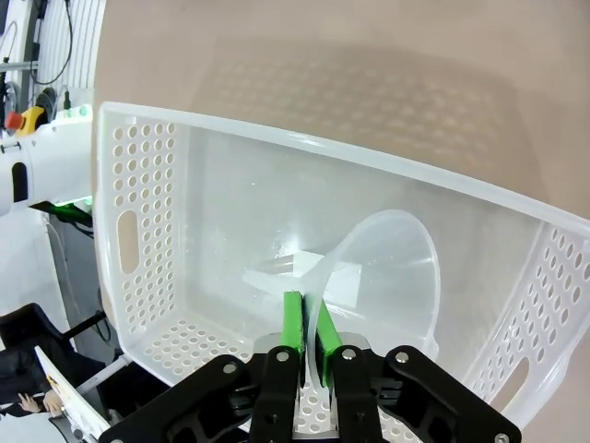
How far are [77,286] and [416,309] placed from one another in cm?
272.4

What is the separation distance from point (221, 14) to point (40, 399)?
6.533 ft

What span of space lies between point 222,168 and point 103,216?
0.10 meters

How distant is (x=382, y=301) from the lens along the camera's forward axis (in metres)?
0.21

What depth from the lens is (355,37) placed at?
0.574ft

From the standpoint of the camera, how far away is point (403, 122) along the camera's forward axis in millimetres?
181

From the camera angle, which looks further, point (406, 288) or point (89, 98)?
point (89, 98)

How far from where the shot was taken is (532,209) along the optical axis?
105 mm

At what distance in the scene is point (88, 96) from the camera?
47.9 cm

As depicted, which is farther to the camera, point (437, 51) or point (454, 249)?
point (454, 249)

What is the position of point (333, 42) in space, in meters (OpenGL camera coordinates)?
(0.021, 0.112, -0.181)

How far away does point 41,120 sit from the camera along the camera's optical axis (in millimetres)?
545

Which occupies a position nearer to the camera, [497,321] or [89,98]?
[497,321]

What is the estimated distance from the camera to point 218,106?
22.9 centimetres

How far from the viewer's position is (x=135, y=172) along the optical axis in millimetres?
219

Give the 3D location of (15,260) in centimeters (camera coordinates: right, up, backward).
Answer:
(-224.5, -26.6, -193.7)

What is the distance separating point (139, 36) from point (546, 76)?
1.024ft

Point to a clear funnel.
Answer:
[387,268]
